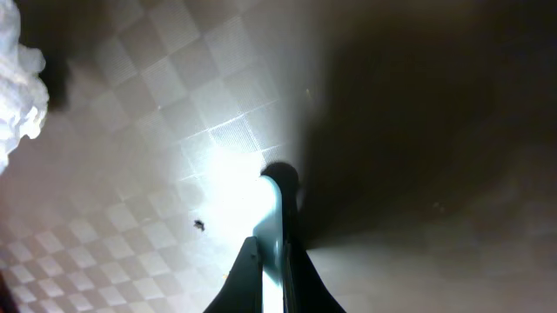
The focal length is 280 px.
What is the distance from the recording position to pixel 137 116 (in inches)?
3.69

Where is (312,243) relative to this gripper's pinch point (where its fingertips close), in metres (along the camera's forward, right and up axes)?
(0.003, 0.013, 0.004)

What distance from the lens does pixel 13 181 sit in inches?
4.78

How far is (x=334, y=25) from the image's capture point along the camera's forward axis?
70 millimetres

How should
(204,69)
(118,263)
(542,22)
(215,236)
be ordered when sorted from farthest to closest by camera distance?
(118,263), (215,236), (204,69), (542,22)

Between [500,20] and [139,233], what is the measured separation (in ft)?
0.44

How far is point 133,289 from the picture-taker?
132mm

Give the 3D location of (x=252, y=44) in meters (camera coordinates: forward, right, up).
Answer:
(0.076, -0.006, 0.030)

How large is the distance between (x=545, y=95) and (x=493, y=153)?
0.02 m

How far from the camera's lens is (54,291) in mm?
149

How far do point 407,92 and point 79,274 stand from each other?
0.537 ft

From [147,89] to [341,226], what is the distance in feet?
0.25

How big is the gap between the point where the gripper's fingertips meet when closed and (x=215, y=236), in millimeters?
26

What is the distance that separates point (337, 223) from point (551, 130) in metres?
0.06

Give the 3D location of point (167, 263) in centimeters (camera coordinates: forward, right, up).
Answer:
(11.9, -4.6, -4.6)

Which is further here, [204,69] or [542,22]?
[204,69]

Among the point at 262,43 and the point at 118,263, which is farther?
the point at 118,263

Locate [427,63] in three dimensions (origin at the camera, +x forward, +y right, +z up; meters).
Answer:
(0.069, 0.037, 0.022)

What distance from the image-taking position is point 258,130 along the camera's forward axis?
86mm

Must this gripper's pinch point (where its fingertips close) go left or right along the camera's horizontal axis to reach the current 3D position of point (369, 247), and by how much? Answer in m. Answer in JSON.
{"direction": "right", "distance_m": 0.031}

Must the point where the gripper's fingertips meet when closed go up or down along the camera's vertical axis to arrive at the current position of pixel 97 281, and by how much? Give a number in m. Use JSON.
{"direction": "down", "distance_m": 0.027}

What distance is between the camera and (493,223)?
0.08 metres

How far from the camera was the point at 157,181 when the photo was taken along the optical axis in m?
0.10

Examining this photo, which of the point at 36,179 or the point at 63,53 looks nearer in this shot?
the point at 63,53

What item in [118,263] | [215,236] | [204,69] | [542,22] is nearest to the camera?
[542,22]

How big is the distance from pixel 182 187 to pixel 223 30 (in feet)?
0.18

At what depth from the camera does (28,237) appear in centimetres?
13.5
